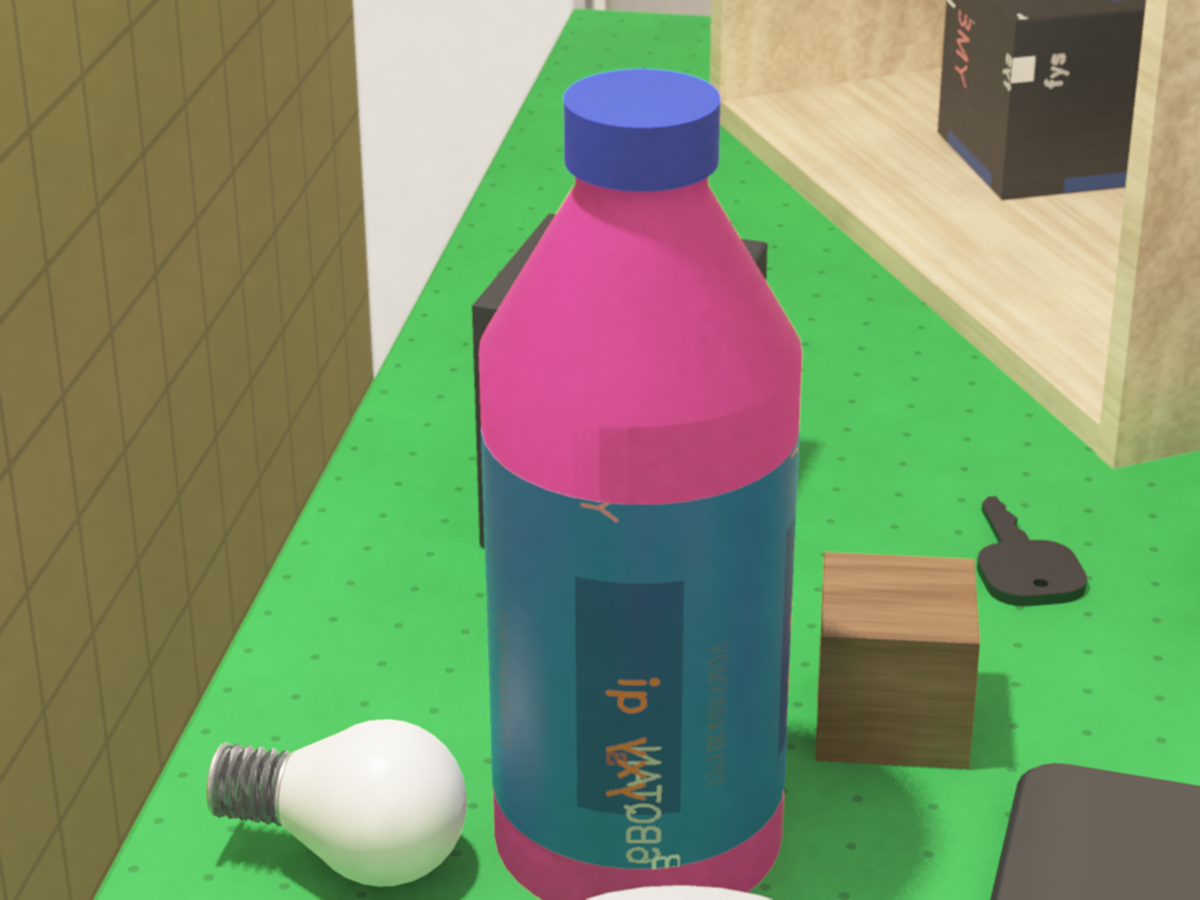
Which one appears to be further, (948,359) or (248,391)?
(248,391)

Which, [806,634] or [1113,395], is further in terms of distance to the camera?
[1113,395]

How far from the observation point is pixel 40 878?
779mm

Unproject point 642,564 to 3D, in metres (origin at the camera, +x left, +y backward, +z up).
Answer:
(-0.008, -0.485, -0.022)

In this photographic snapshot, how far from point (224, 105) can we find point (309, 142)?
115 mm

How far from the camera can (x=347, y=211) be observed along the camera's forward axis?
107.9 cm

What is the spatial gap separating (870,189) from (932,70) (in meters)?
0.12

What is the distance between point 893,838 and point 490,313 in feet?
0.56

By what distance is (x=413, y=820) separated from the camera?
52.2 centimetres

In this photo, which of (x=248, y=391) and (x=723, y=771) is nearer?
(x=723, y=771)

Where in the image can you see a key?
(1026,564)

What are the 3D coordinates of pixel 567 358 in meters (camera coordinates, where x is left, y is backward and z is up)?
(0.006, -0.473, 0.018)

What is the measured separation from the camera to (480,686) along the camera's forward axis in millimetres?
607

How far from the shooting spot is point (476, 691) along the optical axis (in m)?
0.60

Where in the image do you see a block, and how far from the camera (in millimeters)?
(897, 660), 564 millimeters

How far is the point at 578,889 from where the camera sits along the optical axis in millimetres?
529

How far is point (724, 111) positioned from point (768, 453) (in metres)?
0.45

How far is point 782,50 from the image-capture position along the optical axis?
0.92m

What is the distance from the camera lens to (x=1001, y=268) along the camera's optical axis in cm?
79.1
